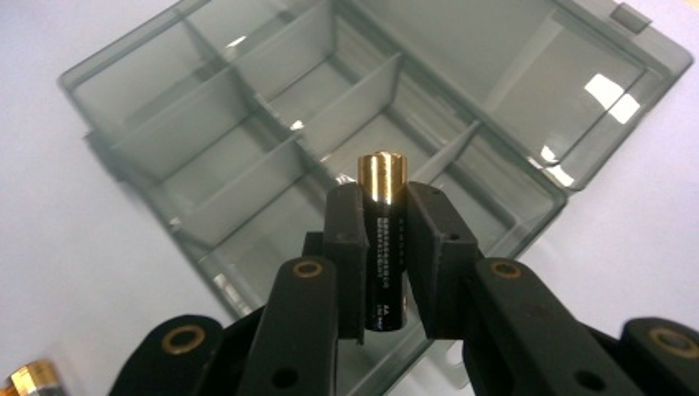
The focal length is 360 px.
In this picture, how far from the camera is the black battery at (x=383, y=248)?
roughly 0.090 m
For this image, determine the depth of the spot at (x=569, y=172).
roughly 0.190 m
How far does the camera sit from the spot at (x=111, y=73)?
roughly 0.174 m
